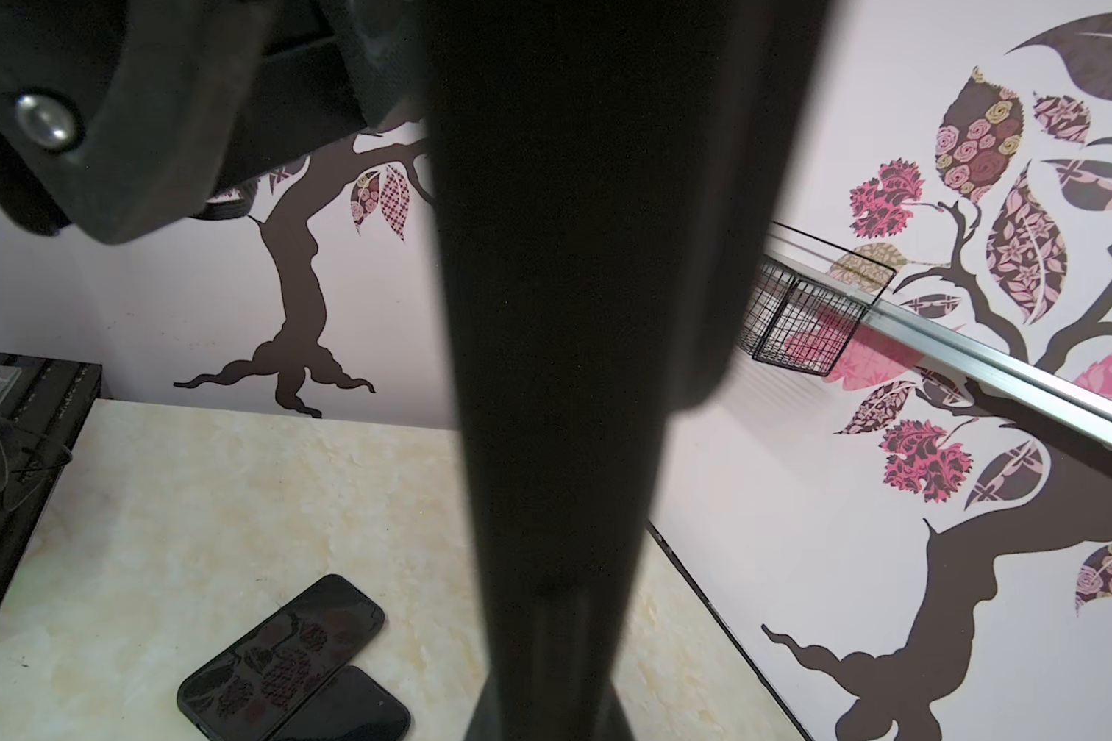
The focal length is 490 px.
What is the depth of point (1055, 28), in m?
0.476
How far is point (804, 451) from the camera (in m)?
0.648
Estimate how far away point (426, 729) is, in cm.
40.3
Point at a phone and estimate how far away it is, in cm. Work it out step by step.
Position in the image: (255, 683)
Endpoints: (252, 630), (313, 693)
Apparent size = √((313 - 252)² + (693 - 630)²) = 88 px
Actual size ≈ 7.1 cm
Depth = focal length · actual size / apparent size = 490 · 7.1 / 88 = 39.5 cm
